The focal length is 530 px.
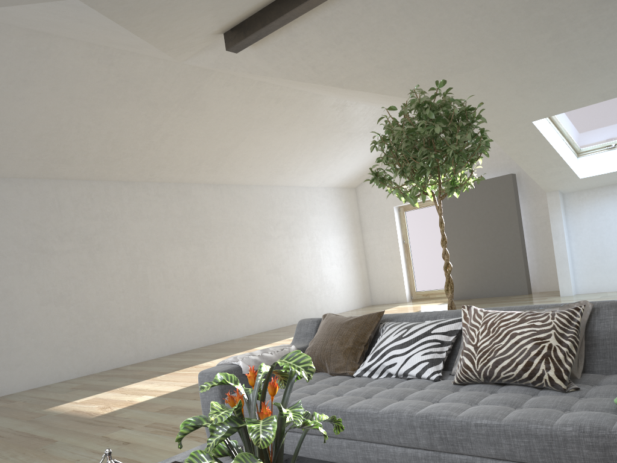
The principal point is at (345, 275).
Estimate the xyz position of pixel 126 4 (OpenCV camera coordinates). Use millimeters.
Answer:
(-1462, -1809, 3566)

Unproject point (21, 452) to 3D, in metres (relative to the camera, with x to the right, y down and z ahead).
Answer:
(-2.35, 1.28, 3.88)

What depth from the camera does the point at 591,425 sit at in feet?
5.43

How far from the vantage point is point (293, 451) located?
2.54m

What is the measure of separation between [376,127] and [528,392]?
341 inches

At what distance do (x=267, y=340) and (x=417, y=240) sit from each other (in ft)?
15.4

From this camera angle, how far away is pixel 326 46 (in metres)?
5.85

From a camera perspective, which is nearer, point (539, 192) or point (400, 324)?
point (400, 324)

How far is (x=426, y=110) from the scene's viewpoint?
292 centimetres

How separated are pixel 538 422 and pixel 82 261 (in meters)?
7.34

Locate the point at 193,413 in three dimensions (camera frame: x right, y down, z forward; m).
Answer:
(-1.23, 1.11, 4.32)

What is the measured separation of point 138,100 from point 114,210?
2.01 metres

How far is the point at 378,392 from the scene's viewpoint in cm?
247

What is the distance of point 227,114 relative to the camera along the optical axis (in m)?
7.74

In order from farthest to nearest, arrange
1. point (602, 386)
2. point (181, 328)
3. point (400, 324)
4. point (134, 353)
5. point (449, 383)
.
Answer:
point (181, 328) → point (134, 353) → point (400, 324) → point (449, 383) → point (602, 386)

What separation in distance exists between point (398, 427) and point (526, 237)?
28.4 ft

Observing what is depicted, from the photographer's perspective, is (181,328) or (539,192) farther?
(539,192)

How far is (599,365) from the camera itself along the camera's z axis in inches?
89.2

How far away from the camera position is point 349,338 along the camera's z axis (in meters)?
3.00

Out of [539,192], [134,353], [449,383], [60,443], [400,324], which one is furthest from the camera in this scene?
[539,192]

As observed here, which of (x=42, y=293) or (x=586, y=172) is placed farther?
(x=586, y=172)

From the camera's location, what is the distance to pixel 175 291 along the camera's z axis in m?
8.68

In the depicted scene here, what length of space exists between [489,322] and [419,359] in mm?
427
